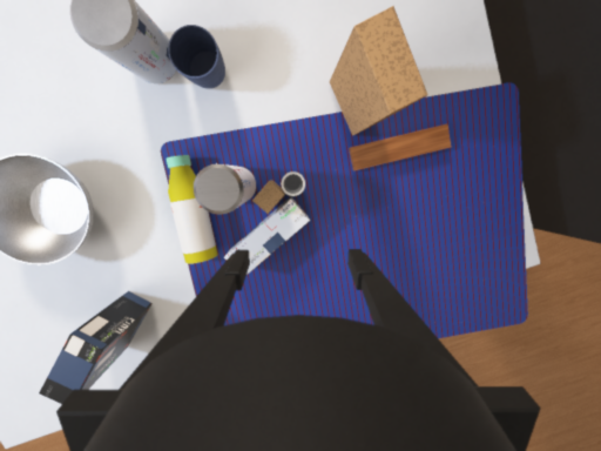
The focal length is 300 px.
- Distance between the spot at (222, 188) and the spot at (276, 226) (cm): 11.4
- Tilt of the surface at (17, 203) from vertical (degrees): 46
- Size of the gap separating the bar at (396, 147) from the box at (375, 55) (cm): 1.6
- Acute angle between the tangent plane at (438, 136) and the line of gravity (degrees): 90
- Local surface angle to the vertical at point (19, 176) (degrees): 41
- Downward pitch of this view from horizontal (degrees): 80
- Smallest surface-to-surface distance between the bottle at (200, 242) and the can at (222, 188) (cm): 2.0
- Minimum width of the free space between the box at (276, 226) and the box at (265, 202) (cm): 0.7
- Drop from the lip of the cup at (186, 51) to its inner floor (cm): 6.3
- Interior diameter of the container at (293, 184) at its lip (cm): 2.6
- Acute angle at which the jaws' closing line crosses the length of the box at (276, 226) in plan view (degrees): 41
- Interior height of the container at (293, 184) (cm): 5.0
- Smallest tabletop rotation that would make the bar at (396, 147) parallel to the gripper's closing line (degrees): 13
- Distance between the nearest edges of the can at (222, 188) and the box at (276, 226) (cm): 3.7
